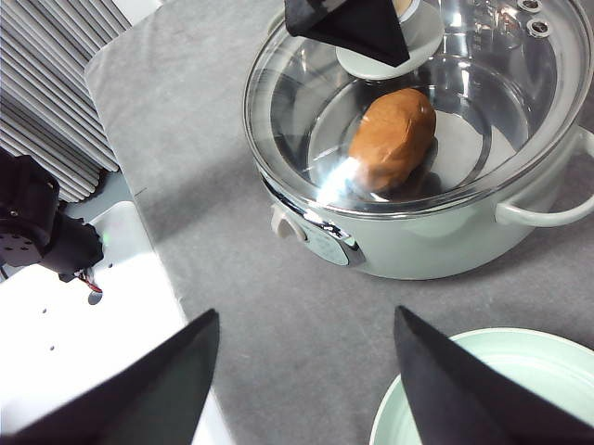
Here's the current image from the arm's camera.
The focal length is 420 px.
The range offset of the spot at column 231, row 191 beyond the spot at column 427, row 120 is 6 inches.
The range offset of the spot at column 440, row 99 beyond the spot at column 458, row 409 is 12 inches.
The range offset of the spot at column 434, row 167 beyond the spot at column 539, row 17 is 4 inches.
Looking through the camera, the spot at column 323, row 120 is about 16 inches away.
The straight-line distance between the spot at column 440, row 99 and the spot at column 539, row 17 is 5 inches.
